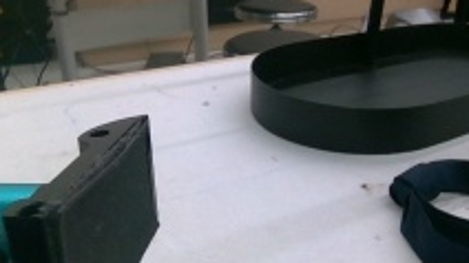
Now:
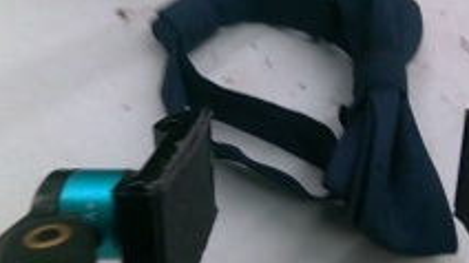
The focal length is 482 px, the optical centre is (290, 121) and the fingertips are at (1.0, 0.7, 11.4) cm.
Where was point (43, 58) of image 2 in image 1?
[316, 208]
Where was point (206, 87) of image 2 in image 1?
[440, 221]
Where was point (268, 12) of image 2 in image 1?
out of view
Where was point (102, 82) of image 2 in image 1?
[358, 223]
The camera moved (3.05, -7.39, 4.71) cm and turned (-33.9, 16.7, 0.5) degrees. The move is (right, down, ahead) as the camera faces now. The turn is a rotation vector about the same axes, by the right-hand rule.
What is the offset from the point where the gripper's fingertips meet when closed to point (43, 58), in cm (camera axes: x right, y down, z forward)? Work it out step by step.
Match in image 1: (316, 208)
Lens distortion: small
Corrected for the turn = (316, 208) rotated by (33.9, -16.7, -0.5) degrees = (165, -94)
Shift in y = -94 - 58 = -152 px
Pixels from centre = -94 - 121 = -215 px
Depth = (focal length * move down - pixels from centre * move ahead) / shift = (482 * (-7.39) - (-215) * 4.71) / (-152) = (-3561.98 - (-1012.65)) / (-152) = -2549.33 / (-152) = 16.8 cm
Right of the camera = (x - centre x) * depth / focal length = (43 - 290) * 16.8 / 482 = -8.6 cm
Down from the camera = (y - centre y) * depth / focal length = (58 - 121) * 16.8 / 482 = -2.2 cm
From the fingertips = (right, down, depth) - fingertips = (-8.6, -2.2, 16.8) - (1.0, 0.7, 11.4) = (-9.6, -2.9, 5.4) cm
Between the fingers? no
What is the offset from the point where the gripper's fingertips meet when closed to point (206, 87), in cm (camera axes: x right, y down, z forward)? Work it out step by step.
Match in image 1: (440, 221)
Lens distortion: small
Corrected for the turn = (440, 221) rotated by (33.9, -16.7, -0.5) degrees = (295, -76)
Shift in y = -76 - 87 = -163 px
Pixels from centre = -76 - 121 = -197 px
Depth = (focal length * move down - pixels from centre * move ahead) / shift = (482 * (-7.39) - (-197) * 4.71) / (-163) = (-3561.98 - (-927.87)) / (-163) = -2634.11 / (-163) = 16.2 cm
Right of the camera = (x - centre x) * depth / focal length = (206 - 290) * 16.2 / 482 = -2.8 cm
Down from the camera = (y - centre y) * depth / focal length = (87 - 121) * 16.2 / 482 = -1.1 cm
From the fingertips = (right, down, depth) - fingertips = (-2.8, -1.1, 16.2) - (1.0, 0.7, 11.4) = (-3.8, -1.8, 4.8) cm
Between the fingers? no
